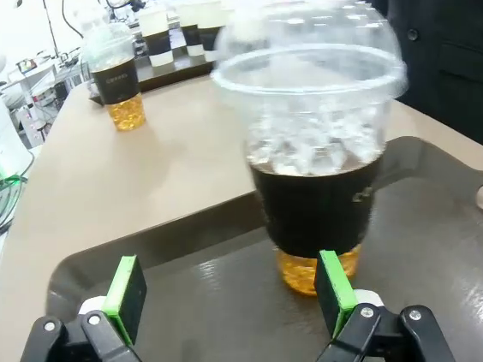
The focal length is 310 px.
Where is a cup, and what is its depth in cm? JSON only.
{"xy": [310, 84], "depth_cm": 11.4}
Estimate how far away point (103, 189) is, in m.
0.352
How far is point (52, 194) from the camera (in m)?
0.356
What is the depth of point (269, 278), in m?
0.220
